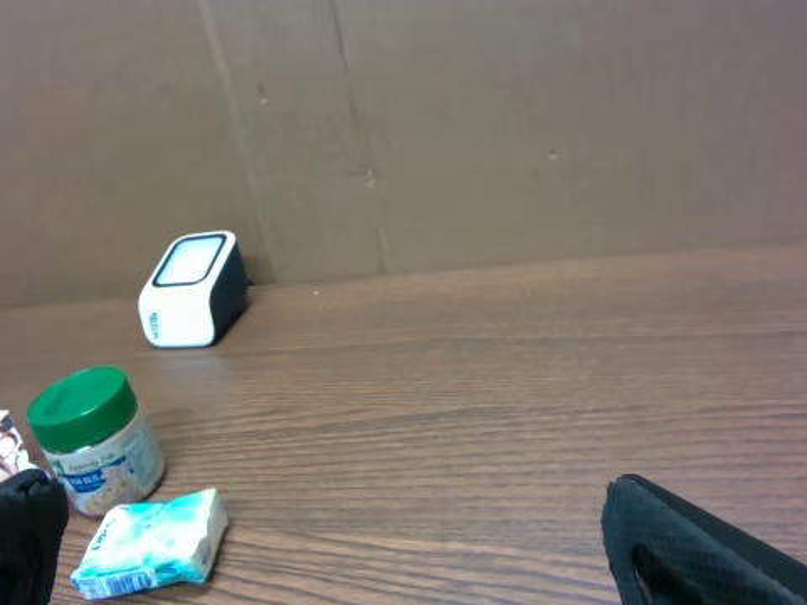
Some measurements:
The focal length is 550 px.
### Which way does the small teal packet seen at (153, 547) travel if it's shoved inward, toward the photo's middle, right or left?
right

### Which way, right or left, should the robot turn its wrist to bring the green-lidded jar to the middle of the picture?
left

### A graduated filter darkens the photo progressively toward its bottom edge. Which of the small teal packet seen at (153, 547) or the green-lidded jar gets darkened more?
the small teal packet

